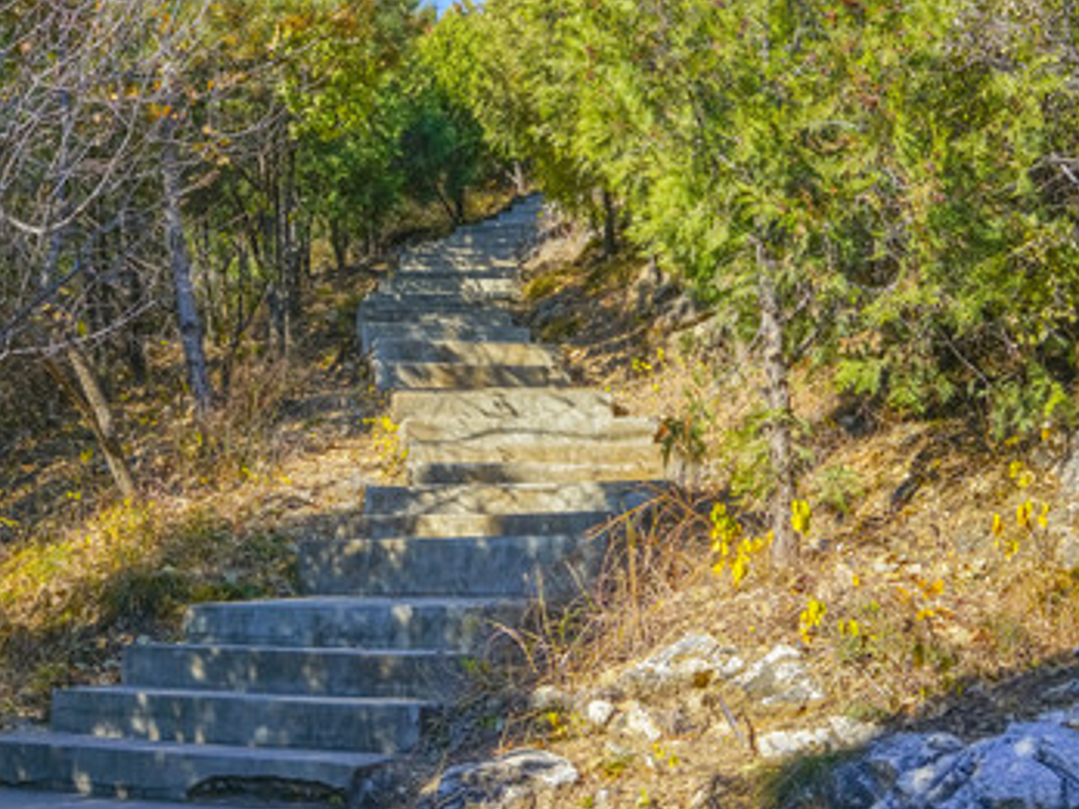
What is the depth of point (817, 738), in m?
4.156
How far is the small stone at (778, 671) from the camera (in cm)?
446.9
